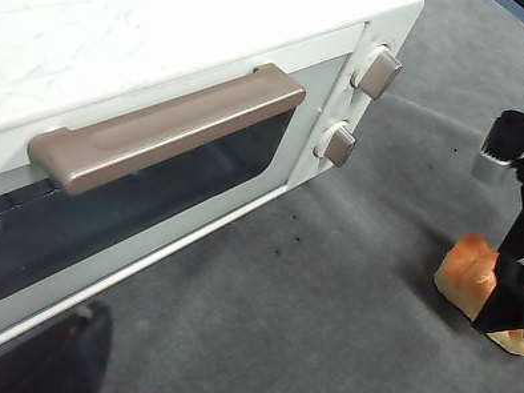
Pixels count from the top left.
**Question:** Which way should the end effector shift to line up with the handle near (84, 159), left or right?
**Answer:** left

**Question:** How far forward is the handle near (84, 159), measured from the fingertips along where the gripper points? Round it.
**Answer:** 0.12 m

